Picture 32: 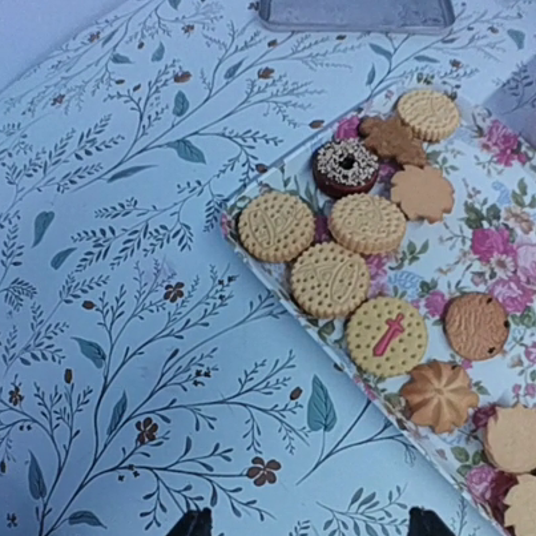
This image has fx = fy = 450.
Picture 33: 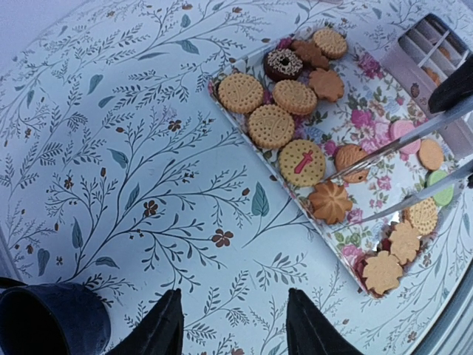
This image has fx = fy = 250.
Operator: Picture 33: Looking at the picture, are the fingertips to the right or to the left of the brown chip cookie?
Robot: left
